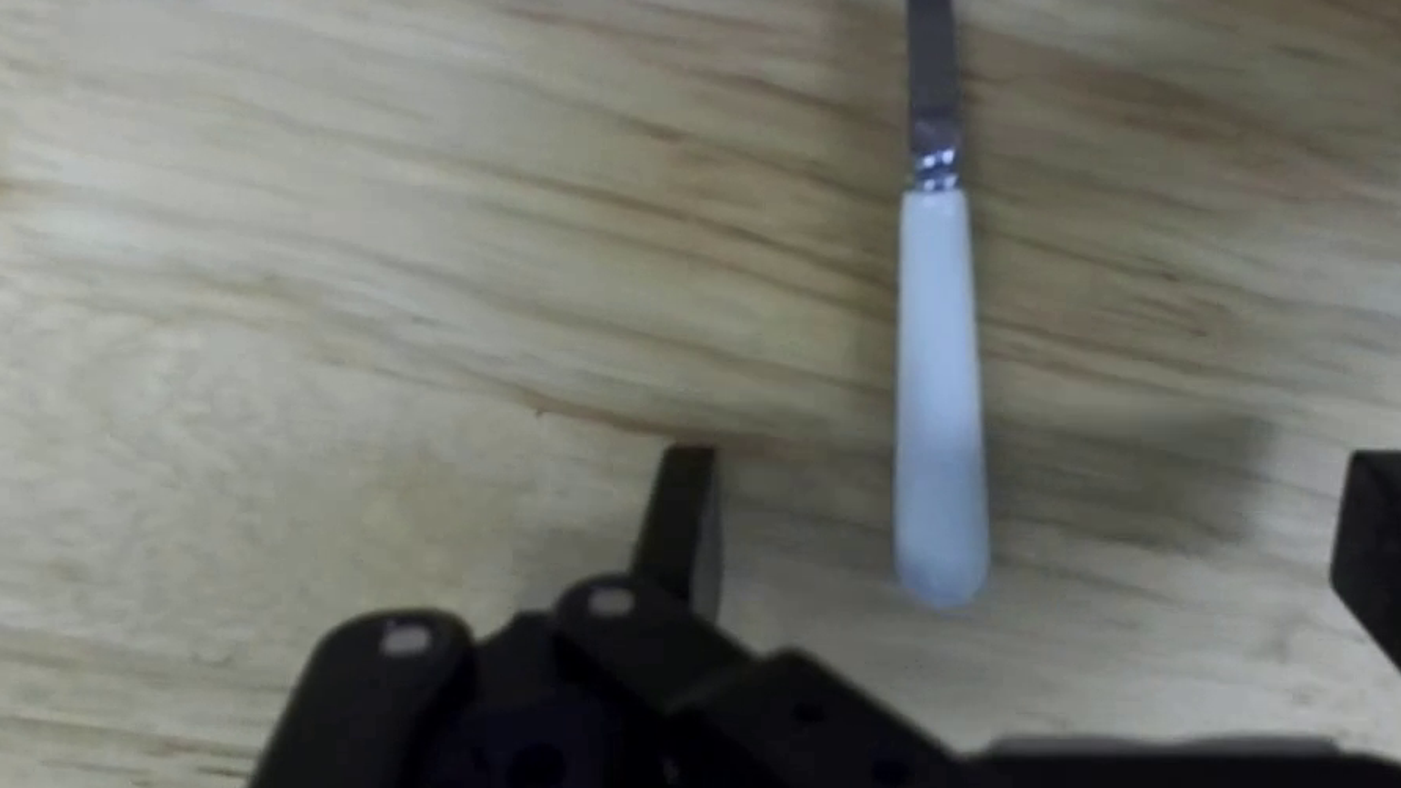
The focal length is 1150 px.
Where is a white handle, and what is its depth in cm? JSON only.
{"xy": [936, 480], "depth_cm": 15.8}
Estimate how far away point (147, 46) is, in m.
0.14
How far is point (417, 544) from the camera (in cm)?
16.5
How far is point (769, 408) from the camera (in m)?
0.16
